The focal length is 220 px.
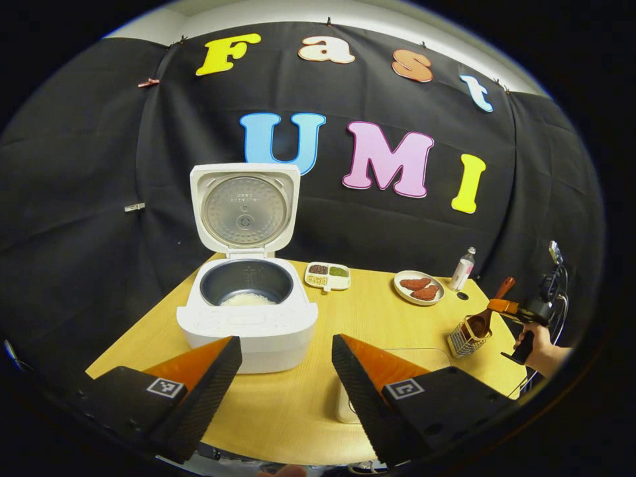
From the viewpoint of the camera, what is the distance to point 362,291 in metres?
0.67

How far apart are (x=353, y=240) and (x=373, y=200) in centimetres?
19.8

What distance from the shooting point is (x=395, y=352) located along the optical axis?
41.3cm

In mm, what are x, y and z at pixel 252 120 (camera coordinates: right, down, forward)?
(-232, -521, 668)

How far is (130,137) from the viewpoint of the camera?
1.764 ft

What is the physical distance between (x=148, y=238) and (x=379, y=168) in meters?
1.07

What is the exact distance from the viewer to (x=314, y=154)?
725 mm

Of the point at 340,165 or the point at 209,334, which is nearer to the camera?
the point at 209,334

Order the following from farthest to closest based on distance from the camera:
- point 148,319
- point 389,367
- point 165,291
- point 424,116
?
point 165,291
point 424,116
point 148,319
point 389,367

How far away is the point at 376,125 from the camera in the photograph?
2.218 ft

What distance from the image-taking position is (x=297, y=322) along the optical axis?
281mm

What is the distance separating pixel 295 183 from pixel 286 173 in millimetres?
31

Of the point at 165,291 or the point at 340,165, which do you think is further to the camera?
the point at 165,291

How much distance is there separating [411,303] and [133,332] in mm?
811

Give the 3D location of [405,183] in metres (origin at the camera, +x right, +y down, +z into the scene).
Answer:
(0.341, -0.238, 0.744)

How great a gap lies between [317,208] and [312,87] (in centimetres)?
55.8

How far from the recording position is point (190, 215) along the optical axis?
0.80 m

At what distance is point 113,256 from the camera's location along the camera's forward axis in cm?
58.4

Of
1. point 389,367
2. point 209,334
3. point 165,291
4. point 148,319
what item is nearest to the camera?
point 389,367

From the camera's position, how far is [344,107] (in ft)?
2.15

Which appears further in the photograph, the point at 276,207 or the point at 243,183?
the point at 276,207

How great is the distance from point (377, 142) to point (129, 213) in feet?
3.57

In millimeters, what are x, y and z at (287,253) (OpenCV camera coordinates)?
(-125, 70, 872)
